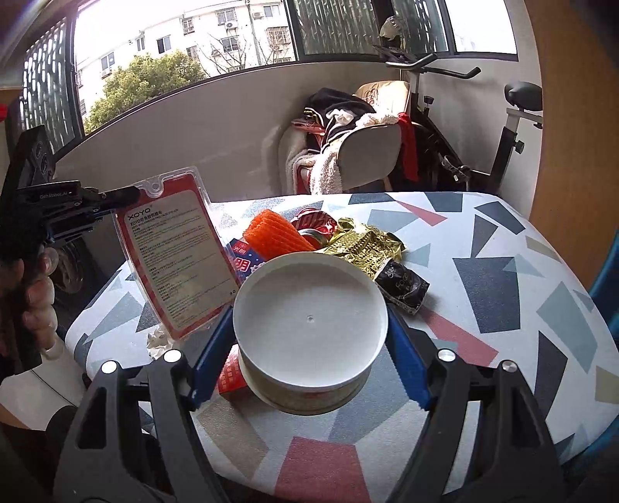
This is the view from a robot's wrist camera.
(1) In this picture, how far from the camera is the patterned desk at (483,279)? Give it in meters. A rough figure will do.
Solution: 0.27
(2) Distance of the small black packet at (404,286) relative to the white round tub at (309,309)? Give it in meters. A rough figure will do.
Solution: 0.18
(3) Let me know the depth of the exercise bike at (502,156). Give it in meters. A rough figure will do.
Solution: 0.66
